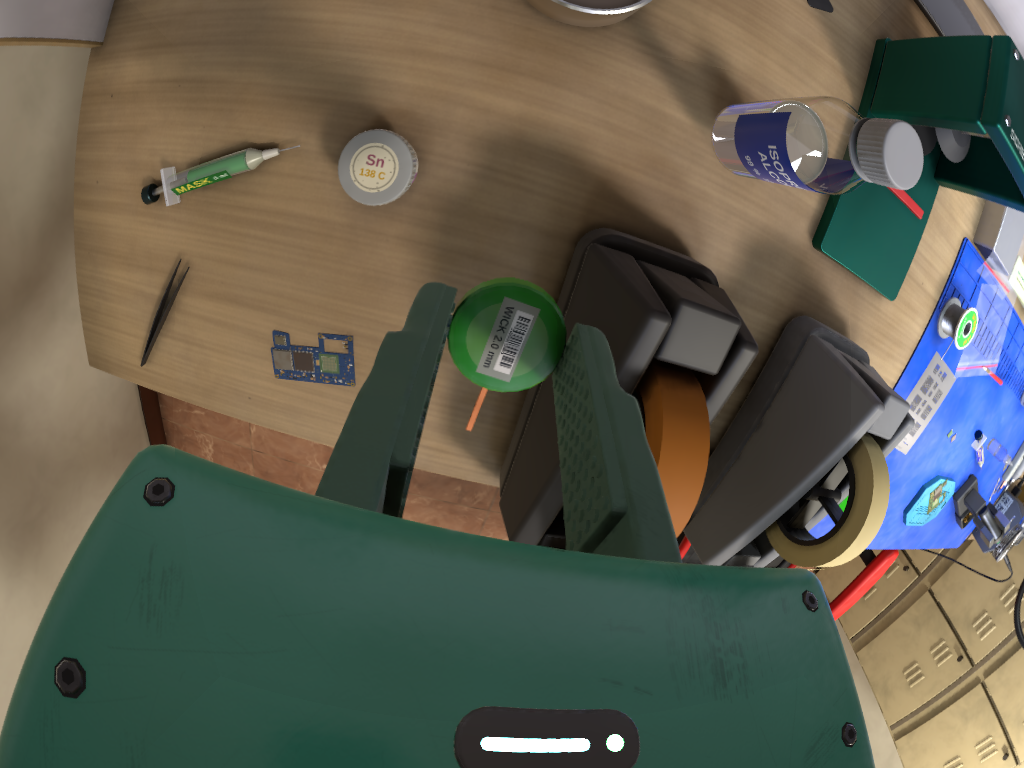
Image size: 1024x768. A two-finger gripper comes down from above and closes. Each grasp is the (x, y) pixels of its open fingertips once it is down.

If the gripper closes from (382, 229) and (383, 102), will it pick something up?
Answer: Yes

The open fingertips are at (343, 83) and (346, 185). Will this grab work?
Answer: No

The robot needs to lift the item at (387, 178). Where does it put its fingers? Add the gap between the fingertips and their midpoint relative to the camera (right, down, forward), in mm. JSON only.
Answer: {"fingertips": [[383, 114], [389, 217]], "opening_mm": 62, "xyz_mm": [-72, -124, 218]}

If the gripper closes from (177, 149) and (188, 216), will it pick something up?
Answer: Yes

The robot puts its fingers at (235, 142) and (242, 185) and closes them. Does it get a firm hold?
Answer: Yes

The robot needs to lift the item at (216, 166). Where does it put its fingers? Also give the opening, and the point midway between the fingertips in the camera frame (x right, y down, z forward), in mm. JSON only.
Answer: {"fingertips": [[221, 141], [224, 197]], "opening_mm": 38, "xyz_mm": [-187, -138, 211]}

